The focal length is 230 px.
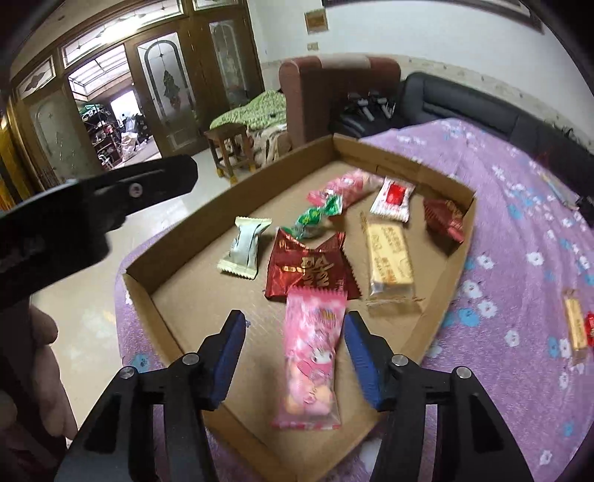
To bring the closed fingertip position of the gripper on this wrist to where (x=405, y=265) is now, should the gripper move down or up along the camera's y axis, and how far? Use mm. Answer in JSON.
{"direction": "up", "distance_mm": 28}

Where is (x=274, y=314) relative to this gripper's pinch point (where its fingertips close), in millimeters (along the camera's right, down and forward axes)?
(-15, 7, 35)

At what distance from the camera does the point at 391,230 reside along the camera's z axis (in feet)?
0.631

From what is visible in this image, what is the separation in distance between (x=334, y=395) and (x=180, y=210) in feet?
6.516

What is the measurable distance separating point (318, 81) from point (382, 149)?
3.648ft

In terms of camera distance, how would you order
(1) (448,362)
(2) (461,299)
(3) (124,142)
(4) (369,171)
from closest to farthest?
(1) (448,362), (2) (461,299), (4) (369,171), (3) (124,142)

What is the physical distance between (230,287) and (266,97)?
2.634 meters

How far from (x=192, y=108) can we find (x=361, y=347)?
123.35 inches

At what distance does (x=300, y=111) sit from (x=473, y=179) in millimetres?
1127

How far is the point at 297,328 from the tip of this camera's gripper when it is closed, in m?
0.014

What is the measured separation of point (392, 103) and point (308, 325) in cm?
164.0

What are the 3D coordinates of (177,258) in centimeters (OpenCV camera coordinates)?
(-11.1, 0.3, 19.8)

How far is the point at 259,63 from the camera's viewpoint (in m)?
2.302

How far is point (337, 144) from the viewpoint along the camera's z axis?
28.2cm

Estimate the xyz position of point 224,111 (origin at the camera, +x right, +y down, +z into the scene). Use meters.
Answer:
(-0.930, -1.936, 2.519)

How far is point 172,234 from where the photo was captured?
186 mm

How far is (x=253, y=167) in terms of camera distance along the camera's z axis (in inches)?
72.54

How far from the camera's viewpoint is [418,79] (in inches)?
40.20

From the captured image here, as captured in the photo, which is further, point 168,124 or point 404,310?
point 168,124

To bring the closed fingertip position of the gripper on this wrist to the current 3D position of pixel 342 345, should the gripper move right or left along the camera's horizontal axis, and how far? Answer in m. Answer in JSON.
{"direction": "right", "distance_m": 0.033}

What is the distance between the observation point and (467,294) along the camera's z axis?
0.156 metres

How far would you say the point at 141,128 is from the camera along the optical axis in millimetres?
3469

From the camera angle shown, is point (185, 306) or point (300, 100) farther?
point (300, 100)

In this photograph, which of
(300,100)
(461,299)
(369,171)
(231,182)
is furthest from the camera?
(231,182)

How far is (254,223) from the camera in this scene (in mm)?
195

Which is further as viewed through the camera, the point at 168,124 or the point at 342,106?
the point at 168,124

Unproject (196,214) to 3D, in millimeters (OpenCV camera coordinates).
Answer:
(-91, -39, 197)
